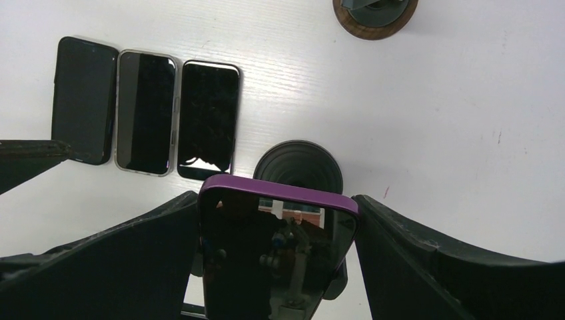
Scanning the camera image from right to left, does the black phone at pixel (146, 69) show up later than the gripper?
(A) yes (B) no
(A) yes

Scanning the picture left to right like English text, which would you reach first, the purple-edged phone at pixel (279, 228) or the black phone at pixel (146, 69)?
(A) the purple-edged phone (B) the black phone
(B) the black phone

If y coordinates were measured upward from the bottom edge of the photo, which of the black phone at pixel (146, 69) or the purple-edged phone at pixel (279, 228) would have the larger y?
(A) the black phone (B) the purple-edged phone
(A) the black phone

Stretching a string straight from the camera to each, which of the purple-edged phone at pixel (279, 228) or the black phone at pixel (146, 69) needs less string?
(A) the purple-edged phone (B) the black phone
(A) the purple-edged phone

A laser rangefinder at the camera fires one pulse that strikes both the black phone at pixel (146, 69) and the purple-edged phone at pixel (279, 228). Does the reflection off the black phone at pixel (146, 69) come back later?
(A) no (B) yes
(B) yes

